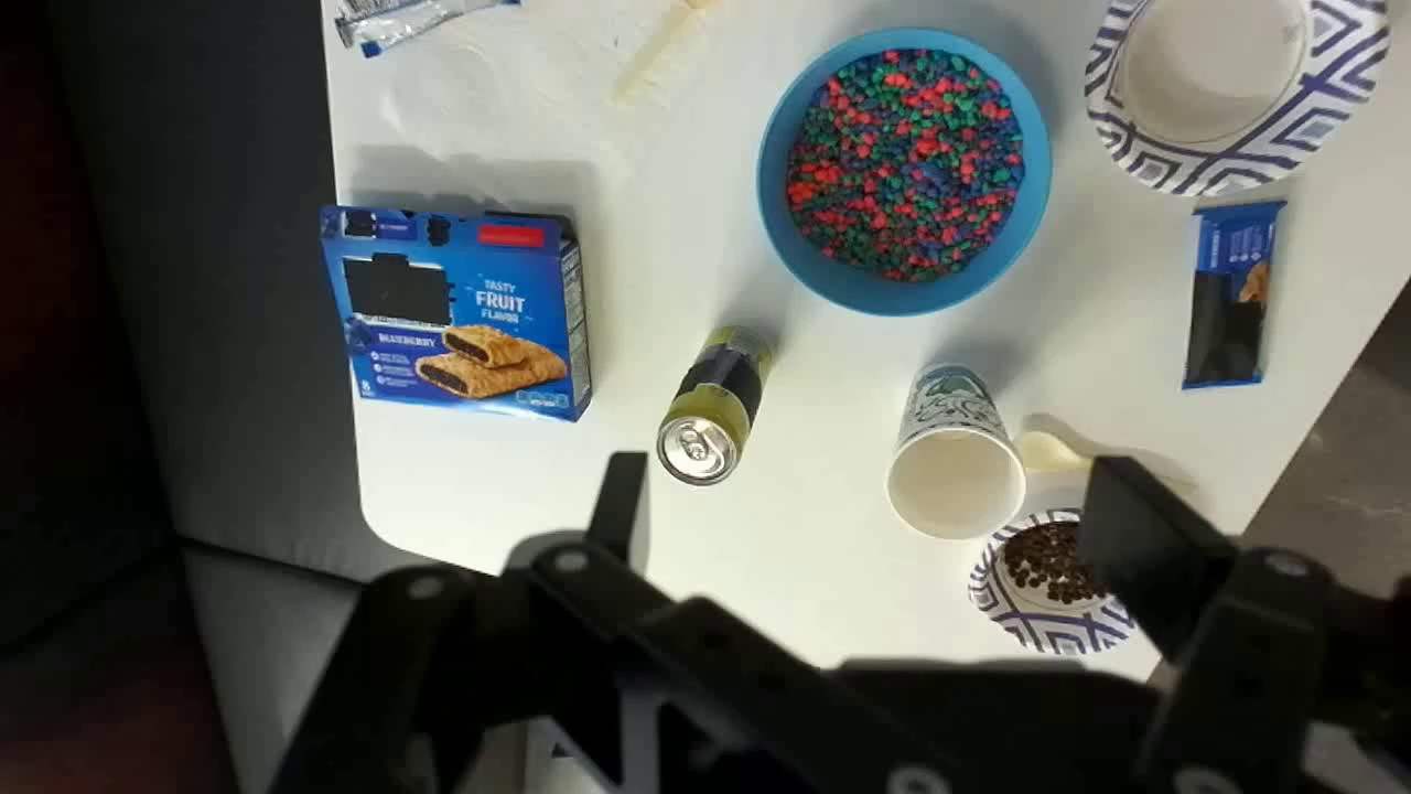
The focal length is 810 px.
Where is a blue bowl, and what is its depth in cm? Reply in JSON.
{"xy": [860, 290], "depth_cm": 54.7}
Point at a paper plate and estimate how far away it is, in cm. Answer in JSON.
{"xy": [1227, 78], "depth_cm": 48.3}
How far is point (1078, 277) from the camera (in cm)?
56.0
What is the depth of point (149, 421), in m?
1.361
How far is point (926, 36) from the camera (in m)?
0.459
